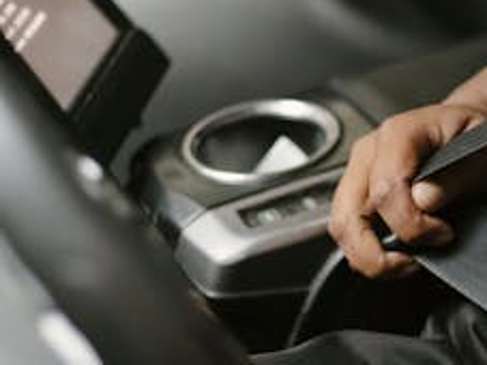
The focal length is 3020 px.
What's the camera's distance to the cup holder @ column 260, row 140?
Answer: 1.73 m
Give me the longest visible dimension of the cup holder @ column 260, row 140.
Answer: 0.09 m
